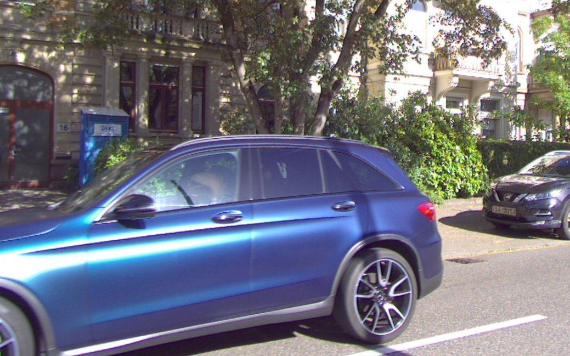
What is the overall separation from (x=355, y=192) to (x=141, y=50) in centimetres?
1428

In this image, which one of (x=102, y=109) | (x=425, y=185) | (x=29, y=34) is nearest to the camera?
(x=425, y=185)

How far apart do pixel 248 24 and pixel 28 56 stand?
682 cm

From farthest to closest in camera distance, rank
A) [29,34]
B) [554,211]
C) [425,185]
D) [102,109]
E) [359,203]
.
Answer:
1. [29,34]
2. [102,109]
3. [554,211]
4. [425,185]
5. [359,203]

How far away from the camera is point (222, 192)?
5454 mm

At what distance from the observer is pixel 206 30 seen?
16185 millimetres

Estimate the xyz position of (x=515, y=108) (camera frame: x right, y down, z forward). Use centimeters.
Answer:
(1034, -297, 2354)

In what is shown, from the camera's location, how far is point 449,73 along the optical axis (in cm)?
2166

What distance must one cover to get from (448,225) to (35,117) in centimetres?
1575

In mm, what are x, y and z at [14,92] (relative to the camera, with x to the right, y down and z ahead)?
(-8354, -2563, 17119)

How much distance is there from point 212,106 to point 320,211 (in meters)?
14.6

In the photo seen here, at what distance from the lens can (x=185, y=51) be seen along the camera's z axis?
17.8m

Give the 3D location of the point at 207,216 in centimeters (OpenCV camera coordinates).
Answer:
(-52, 25, 376)

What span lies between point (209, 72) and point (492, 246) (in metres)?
11.9

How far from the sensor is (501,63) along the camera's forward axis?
24526mm

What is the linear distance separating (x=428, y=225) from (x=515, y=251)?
187 inches

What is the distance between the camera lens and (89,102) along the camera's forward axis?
1762cm

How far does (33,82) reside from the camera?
17.3 m

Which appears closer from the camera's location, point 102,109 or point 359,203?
point 359,203

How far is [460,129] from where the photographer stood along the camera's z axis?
1514 centimetres

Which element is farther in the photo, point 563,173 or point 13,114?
point 13,114

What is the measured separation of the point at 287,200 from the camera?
13.5 ft

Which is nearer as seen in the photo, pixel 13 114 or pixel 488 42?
pixel 488 42
